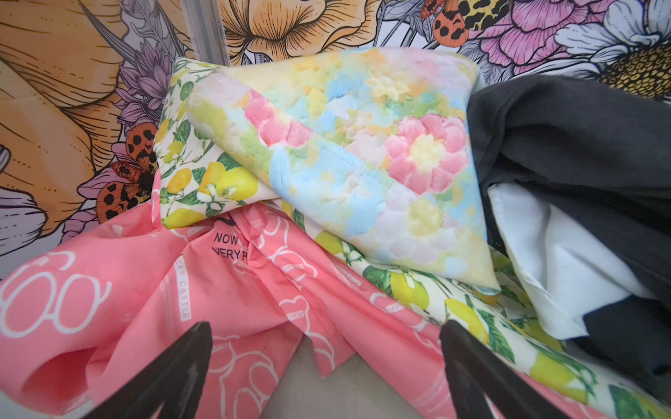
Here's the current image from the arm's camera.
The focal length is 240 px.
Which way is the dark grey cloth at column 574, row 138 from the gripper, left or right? Right.
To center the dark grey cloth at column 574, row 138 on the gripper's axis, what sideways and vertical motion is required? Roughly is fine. 13 centimetres to the right, 6 centimetres up.
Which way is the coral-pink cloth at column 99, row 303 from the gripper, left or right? Left.
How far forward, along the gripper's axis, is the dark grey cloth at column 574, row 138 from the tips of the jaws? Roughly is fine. Roughly 6 centimetres.
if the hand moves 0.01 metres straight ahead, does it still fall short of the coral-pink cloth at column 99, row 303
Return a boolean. True
